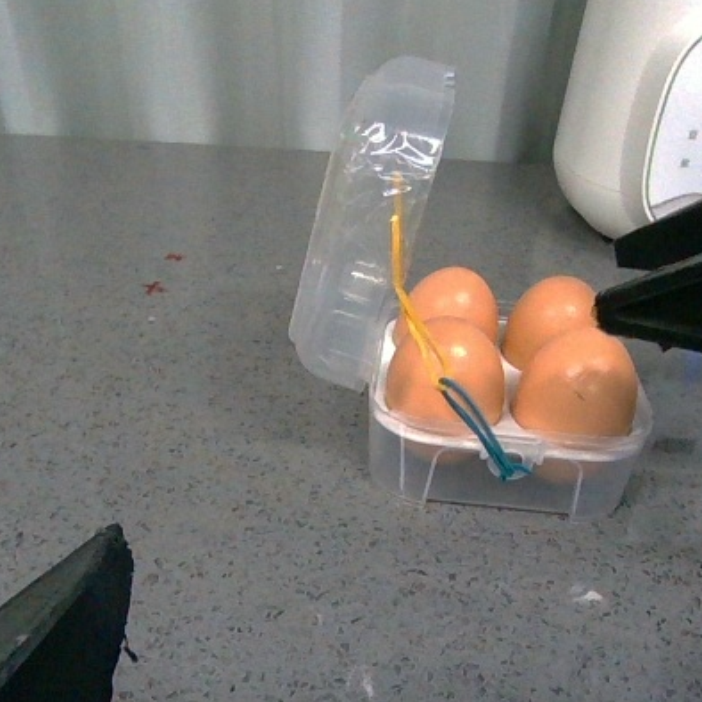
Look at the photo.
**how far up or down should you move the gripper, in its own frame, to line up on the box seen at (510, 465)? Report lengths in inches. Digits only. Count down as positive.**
2.6

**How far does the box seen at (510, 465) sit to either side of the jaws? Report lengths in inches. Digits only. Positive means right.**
1.7

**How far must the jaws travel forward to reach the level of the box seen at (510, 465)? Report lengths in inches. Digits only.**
4.6

